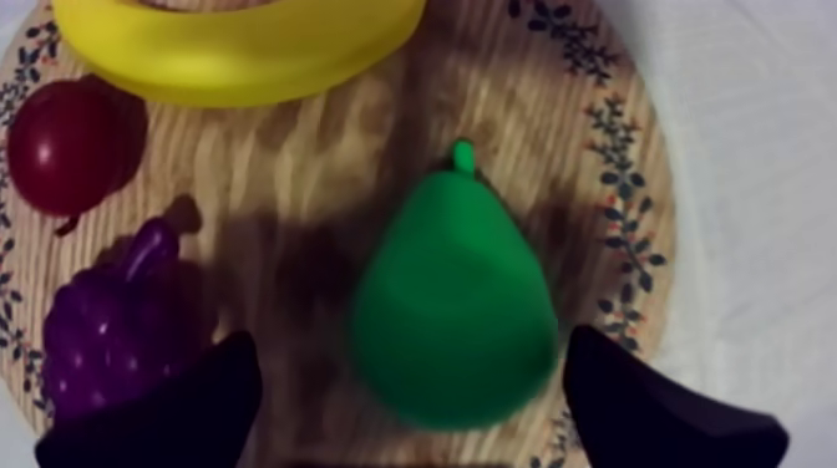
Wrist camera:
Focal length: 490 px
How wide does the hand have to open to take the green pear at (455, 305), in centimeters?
6.1 centimeters
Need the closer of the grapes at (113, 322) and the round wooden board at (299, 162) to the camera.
The grapes
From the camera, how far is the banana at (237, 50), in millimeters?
128 millimeters
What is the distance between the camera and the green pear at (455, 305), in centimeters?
12.8 centimeters
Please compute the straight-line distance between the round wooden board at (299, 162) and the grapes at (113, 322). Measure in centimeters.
8.5 centimeters
